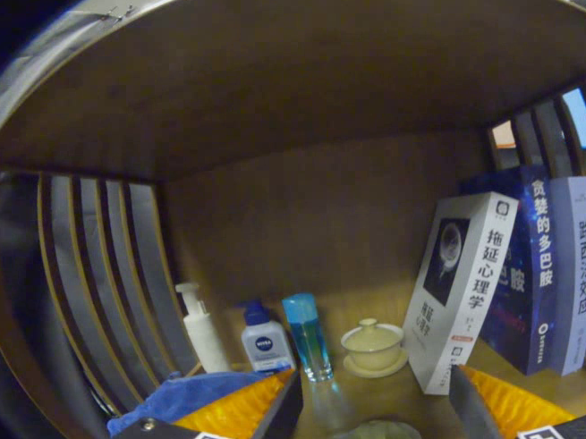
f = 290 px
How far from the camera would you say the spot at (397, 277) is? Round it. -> 0.41 m.
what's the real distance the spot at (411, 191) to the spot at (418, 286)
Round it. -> 0.16 m.
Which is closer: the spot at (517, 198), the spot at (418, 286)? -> The spot at (517, 198).
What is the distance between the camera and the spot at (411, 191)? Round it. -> 0.41 m.
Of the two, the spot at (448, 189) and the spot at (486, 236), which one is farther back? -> The spot at (448, 189).
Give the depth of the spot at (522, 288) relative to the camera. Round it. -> 0.22 m.
